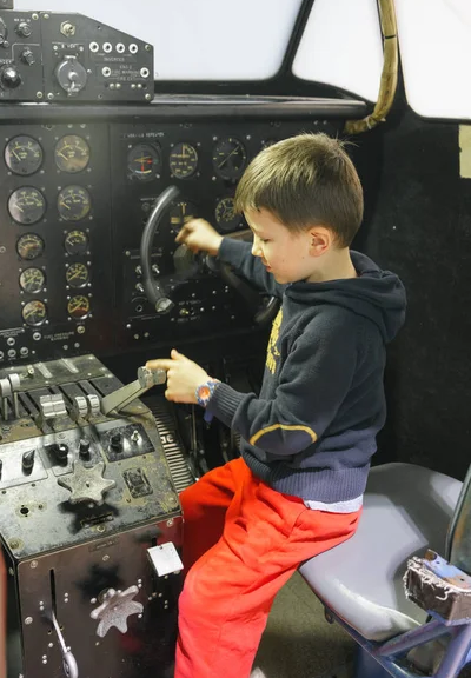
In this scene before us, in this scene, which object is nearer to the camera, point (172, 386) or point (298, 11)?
point (172, 386)

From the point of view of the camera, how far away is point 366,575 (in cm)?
134

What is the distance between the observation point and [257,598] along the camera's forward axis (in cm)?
140

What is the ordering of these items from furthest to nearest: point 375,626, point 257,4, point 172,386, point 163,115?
point 257,4 > point 163,115 > point 172,386 > point 375,626

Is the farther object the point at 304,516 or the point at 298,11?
the point at 298,11

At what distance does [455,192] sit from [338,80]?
0.63 m

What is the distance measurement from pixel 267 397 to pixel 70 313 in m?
0.68

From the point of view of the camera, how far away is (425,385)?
203 centimetres

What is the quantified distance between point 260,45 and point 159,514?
1525mm

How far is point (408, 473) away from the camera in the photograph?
64.8 inches

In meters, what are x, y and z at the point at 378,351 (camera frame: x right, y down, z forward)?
(0.28, 0.02, 1.40)

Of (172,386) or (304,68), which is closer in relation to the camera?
(172,386)

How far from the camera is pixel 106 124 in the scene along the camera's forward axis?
5.85 feet

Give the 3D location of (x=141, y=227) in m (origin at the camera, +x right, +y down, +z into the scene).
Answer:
(-0.25, -0.30, 1.93)

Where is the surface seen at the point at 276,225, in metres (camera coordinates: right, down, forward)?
(0.08, -0.22, 1.39)

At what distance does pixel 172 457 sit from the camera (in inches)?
90.3

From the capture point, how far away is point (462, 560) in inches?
42.1

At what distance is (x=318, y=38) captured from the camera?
2222mm

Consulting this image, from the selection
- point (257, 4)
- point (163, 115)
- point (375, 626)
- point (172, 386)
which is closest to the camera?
point (375, 626)

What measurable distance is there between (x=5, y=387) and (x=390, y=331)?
81 cm

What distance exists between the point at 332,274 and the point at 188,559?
836mm

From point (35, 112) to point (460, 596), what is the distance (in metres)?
1.30

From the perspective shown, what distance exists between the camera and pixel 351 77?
2.18m
